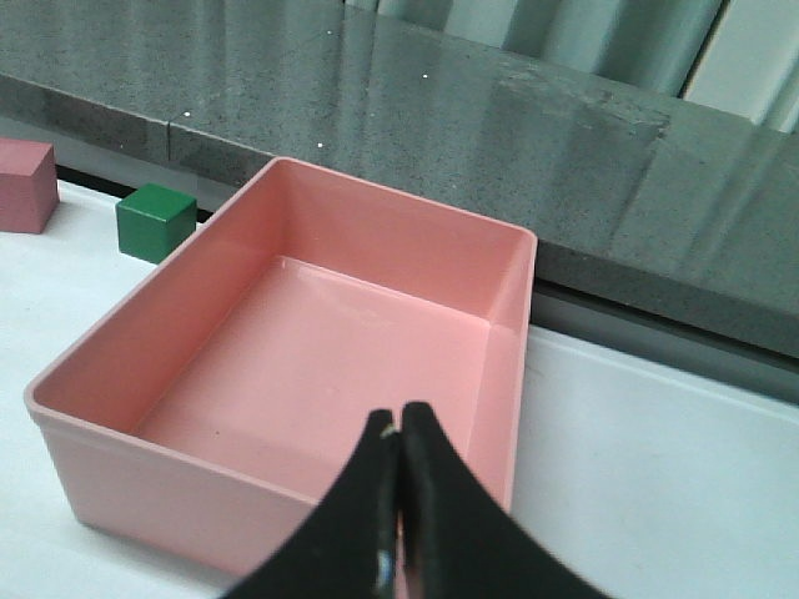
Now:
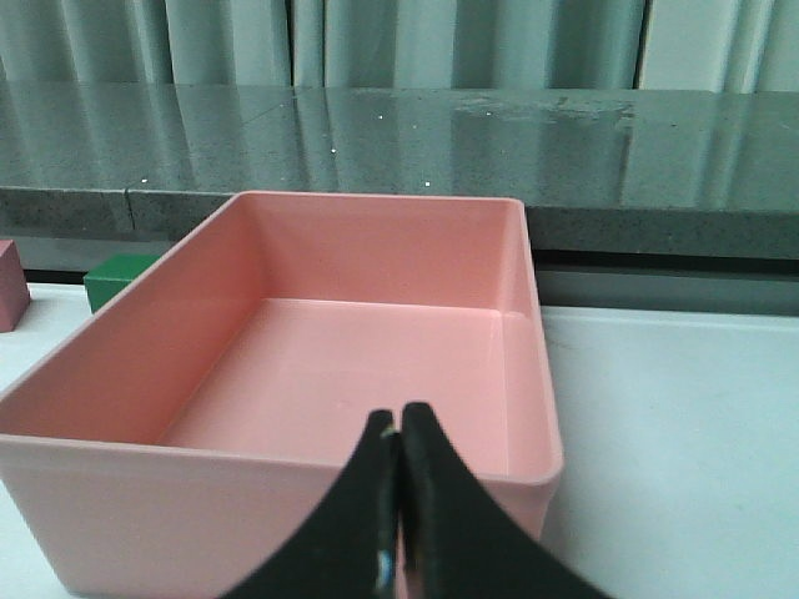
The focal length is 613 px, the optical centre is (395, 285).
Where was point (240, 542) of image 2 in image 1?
[232, 529]
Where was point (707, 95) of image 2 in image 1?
[745, 126]
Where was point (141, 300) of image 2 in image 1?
[176, 271]
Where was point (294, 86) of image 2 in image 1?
[345, 4]
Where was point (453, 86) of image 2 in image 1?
[505, 47]
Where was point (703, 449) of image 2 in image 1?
[626, 505]
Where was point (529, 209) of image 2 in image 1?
[541, 243]
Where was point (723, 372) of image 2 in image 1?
[665, 433]
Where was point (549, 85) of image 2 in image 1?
[599, 69]
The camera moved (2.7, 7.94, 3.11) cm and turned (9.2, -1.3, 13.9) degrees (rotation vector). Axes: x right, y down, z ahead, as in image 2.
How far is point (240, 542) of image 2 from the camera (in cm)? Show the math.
In image 1: (232, 529)
Lens distortion: small
Corrected for the turn = (232, 529) rotated by (-9.2, 1.3, -13.9) degrees = (314, 684)
Parallax in y = 684 - 542 = 142 px
Pixels from centre = 684 - 285 = 399 px
Depth = (focal length × move down - pixels from centre × move ahead) / parallax = (613 × 7.94 - 399 × 3.11) / 142 = (4867.22 - 1240.89) / 142 = 3626.33 / 142 = 25.5 cm
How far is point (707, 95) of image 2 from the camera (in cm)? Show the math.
In image 1: (745, 126)
Lens distortion: small
Corrected for the turn = (745, 126) rotated by (-9.2, 1.3, -13.9) degrees = (714, 147)
Parallax in y = 147 - 95 = 52 px
Pixels from centre = 147 - 285 = -138 px
Depth = (focal length × move down - pixels from centre × move ahead) / parallax = (613 × 7.94 - (-138) × 3.11) / 52 = (4867.22 - (-429.18)) / 52 = 5296.4 / 52 = 101.9 cm
